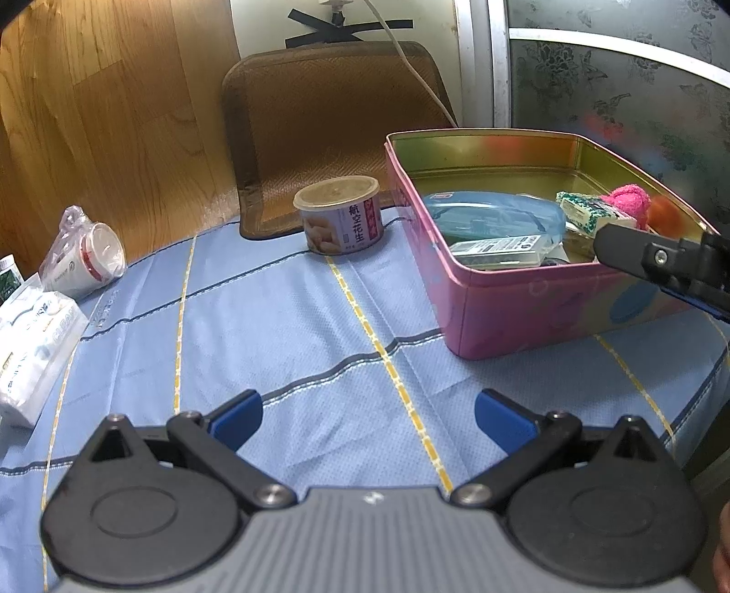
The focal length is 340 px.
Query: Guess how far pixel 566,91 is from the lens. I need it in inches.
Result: about 16.0 in
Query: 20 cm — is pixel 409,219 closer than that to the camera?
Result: no
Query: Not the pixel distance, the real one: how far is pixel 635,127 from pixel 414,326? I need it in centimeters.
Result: about 46.1 cm
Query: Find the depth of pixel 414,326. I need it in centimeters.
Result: about 24.3 cm
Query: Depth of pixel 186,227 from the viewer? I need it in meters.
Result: about 0.452 m
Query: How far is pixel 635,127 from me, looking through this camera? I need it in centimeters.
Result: about 32.9 cm
